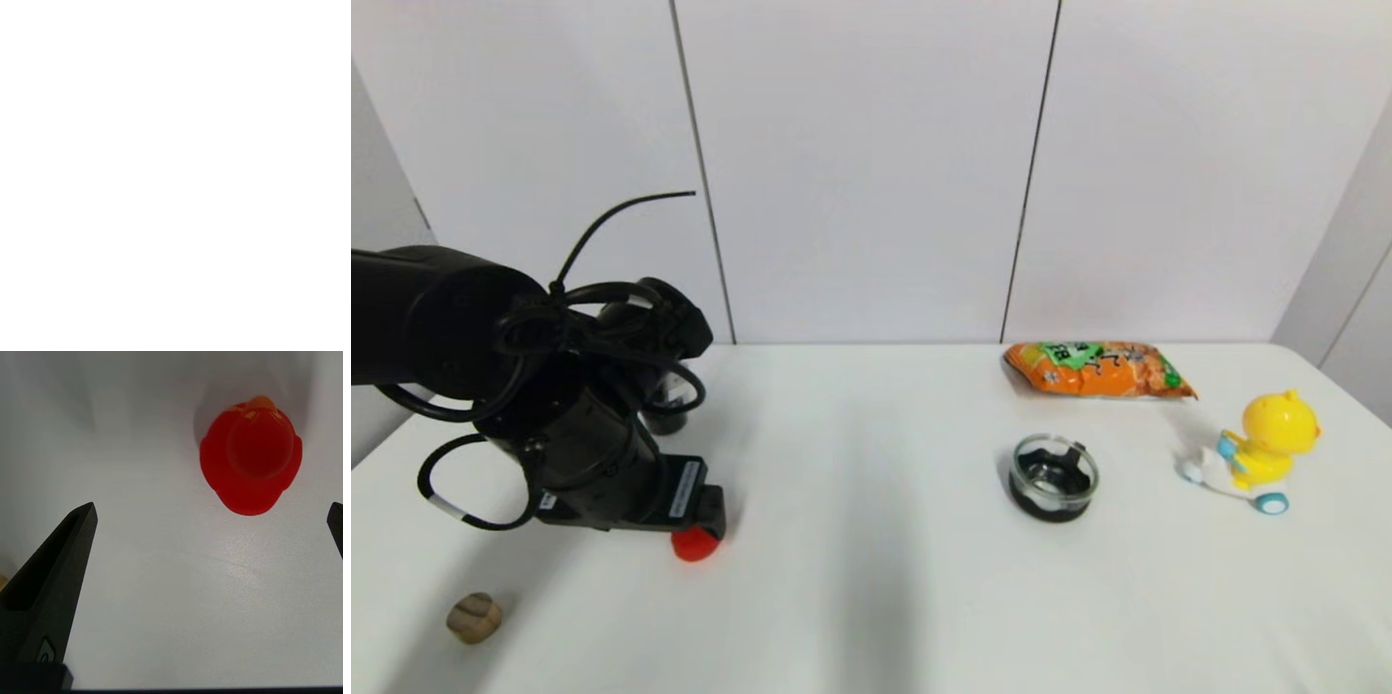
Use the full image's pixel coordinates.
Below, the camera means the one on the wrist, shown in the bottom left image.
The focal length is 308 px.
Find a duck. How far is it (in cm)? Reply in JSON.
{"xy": [250, 458], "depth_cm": 11.8}
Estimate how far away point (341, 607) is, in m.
0.197
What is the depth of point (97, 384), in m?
0.144
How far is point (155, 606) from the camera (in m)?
0.196
